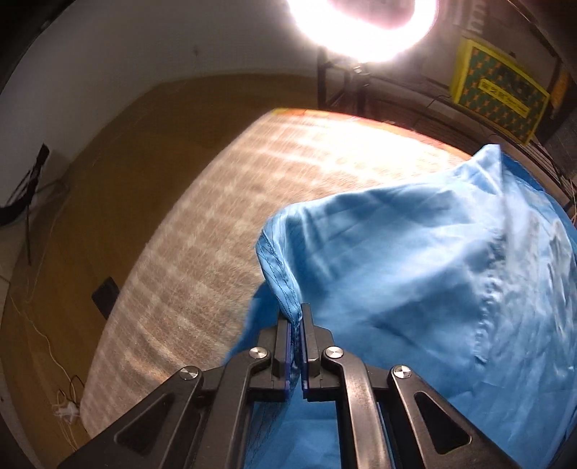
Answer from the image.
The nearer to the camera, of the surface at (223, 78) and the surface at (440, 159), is the surface at (440, 159).
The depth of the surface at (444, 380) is 12.6 cm.
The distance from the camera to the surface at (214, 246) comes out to 23.6 cm.
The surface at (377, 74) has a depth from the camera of 57.2 cm.
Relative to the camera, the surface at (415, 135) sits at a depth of 26.6 cm.
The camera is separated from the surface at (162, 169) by 80.2 cm.
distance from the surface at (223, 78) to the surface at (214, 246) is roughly 162.1 cm
